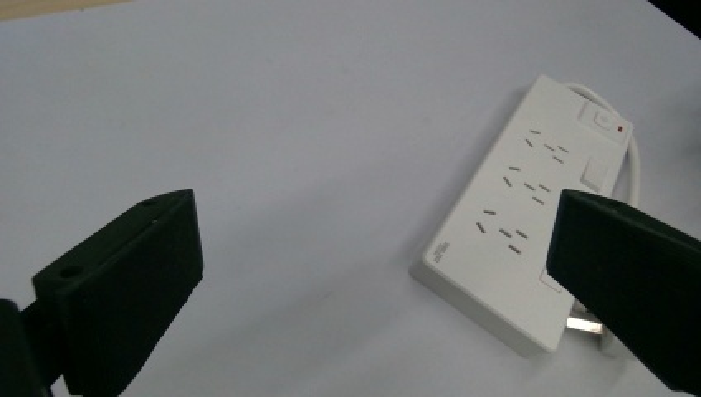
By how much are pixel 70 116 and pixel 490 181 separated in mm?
290

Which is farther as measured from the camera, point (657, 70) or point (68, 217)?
point (657, 70)

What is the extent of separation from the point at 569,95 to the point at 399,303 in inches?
8.91

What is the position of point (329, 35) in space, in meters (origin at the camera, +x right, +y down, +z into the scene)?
(-0.019, -0.147, 0.323)

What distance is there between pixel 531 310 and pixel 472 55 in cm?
24.3

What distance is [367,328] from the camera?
208mm

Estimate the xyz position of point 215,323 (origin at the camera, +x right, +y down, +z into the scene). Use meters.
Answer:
(-0.075, 0.069, 0.198)

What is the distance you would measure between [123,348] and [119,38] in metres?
0.308

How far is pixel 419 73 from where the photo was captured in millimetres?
316

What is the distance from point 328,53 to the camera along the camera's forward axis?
31.1cm

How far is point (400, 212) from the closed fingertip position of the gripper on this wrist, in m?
0.139

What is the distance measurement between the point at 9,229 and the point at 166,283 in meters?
0.206

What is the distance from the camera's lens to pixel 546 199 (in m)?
0.238

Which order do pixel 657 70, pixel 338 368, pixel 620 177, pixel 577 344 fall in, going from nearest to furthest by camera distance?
pixel 338 368 < pixel 577 344 < pixel 620 177 < pixel 657 70

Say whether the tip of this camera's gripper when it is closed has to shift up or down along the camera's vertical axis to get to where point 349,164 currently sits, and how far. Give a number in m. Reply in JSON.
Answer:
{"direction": "up", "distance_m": 0.027}

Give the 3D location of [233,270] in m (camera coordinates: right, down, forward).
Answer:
(-0.069, 0.043, 0.213)

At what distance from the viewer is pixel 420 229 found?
0.801ft

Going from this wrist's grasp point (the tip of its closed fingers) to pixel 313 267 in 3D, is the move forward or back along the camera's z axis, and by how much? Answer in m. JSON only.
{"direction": "forward", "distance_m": 0.109}

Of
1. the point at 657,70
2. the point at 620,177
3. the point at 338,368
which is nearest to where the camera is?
the point at 338,368

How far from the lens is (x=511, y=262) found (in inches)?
8.37

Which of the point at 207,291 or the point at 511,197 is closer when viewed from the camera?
the point at 207,291

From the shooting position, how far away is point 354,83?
29.9 cm

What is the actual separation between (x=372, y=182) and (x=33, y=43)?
278 mm

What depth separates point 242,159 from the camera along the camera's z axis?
250mm

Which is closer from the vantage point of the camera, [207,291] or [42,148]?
[207,291]

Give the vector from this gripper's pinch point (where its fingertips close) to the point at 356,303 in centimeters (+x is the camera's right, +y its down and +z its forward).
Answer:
(-0.7, 6.0, 10.2)

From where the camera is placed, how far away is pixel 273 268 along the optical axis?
21.7 centimetres
